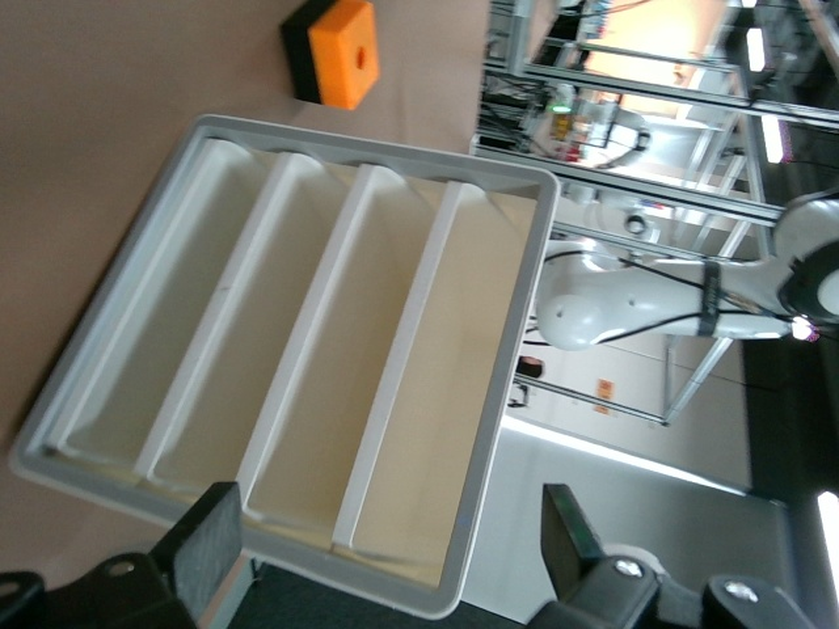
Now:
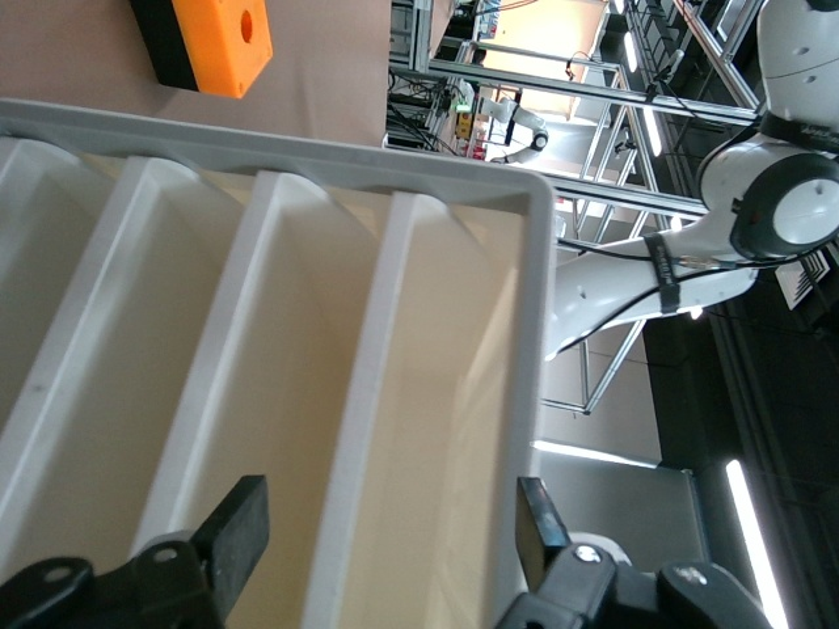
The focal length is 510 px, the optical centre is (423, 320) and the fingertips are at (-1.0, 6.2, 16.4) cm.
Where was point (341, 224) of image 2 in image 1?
[414, 203]
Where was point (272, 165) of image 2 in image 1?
[370, 160]
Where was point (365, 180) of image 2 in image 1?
[430, 172]
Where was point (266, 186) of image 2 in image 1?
[365, 175]
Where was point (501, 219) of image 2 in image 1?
[526, 204]
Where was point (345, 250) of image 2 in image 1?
[416, 222]
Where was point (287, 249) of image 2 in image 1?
[375, 219]
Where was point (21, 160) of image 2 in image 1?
[216, 154]
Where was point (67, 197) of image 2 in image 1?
[237, 178]
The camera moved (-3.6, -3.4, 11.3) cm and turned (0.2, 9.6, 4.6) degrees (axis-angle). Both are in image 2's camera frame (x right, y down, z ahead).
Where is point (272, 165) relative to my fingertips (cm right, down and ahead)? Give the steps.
In image 1: (370, 160)
Lens distortion: small
With the camera's turn undone = (370, 160) rotated by (-0.2, -9.6, -4.6) degrees = (268, 165)
Parallax in x = 268 - 272 = -4 px, too small to triangulate
Estimated depth ~ 25.2 cm
Right of the camera = (x - centre x) * depth / focal length = (272 - 423) * 25.2 / 510 = -7.5 cm
Down from the camera = (y - centre y) * depth / focal length = (165 - 320) * 25.2 / 510 = -7.7 cm
From the fingertips = (right, down, depth) - fingertips = (-7.5, -7.7, 25.2) - (-1.0, 6.2, 16.4) = (-6.5, -13.9, 8.8) cm
Would the fingertips close on that exact spot? no
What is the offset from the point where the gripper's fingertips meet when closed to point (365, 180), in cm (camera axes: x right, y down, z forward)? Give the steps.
In image 1: (430, 172)
Lens distortion: small
With the camera's turn undone = (430, 172) rotated by (-0.2, -9.6, -4.6) degrees = (332, 175)
Parallax in x = 332 - 365 = -33 px
Pixels from centre = 332 - 423 = -91 px
Depth = (focal length * move right - pixels from centre * move ahead) / parallax = (510 * (-3.6) - (-91) * 11.3) / (-33) = (-1836 - (-1028.3)) / (-33) = -807.7 / (-33) = 24.5 cm
Right of the camera = (x - centre x) * depth / focal length = (365 - 423) * 24.5 / 510 = -2.8 cm
Down from the camera = (y - centre y) * depth / focal length = (180 - 320) * 24.5 / 510 = -6.7 cm
From the fingertips = (right, down, depth) - fingertips = (-2.8, -6.7, 24.5) - (-1.0, 6.2, 16.4) = (-1.8, -12.9, 8.1) cm
Would the fingertips close on that exact spot? no
